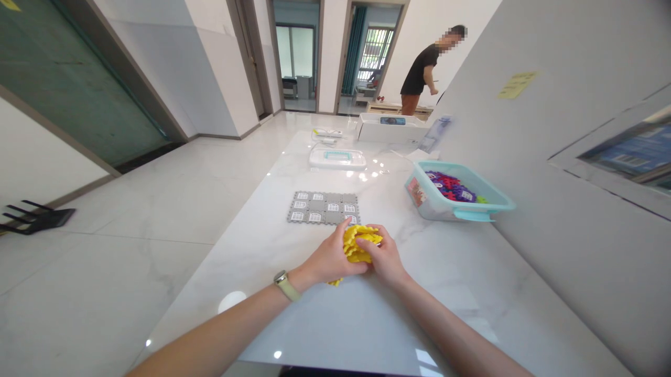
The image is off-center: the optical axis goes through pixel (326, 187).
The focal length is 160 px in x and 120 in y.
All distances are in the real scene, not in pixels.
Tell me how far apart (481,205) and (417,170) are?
0.615 feet

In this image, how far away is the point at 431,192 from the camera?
0.421 metres

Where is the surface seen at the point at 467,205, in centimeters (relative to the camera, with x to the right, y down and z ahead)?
(32.8, 5.4, 37.7)

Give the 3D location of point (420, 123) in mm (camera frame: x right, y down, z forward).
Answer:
(562, -507, 968)

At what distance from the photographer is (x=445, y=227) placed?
1.455 feet

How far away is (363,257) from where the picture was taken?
1.013 feet

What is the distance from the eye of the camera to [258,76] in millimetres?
2749

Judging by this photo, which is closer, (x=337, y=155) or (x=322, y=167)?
(x=322, y=167)

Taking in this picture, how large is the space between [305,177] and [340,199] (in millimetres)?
178

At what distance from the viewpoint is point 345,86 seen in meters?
5.257

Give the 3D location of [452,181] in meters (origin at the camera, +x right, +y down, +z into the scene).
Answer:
(0.388, -0.025, 0.501)

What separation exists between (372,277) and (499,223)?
1.369 feet

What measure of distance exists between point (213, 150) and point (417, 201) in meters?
2.350

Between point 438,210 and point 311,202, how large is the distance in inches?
13.38

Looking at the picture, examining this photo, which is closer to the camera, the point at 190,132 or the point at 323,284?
the point at 323,284

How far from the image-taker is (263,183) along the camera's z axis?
55.0 cm

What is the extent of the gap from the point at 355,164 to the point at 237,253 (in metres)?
0.555

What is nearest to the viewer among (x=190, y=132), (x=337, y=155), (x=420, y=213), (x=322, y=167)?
(x=420, y=213)

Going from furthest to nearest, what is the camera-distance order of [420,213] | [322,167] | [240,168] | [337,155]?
[240,168] > [337,155] > [322,167] > [420,213]

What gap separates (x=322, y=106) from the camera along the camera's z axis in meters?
3.738

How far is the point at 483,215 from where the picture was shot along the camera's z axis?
38.9 centimetres

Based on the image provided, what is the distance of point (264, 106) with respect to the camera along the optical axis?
3.250 meters

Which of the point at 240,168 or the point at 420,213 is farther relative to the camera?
the point at 240,168
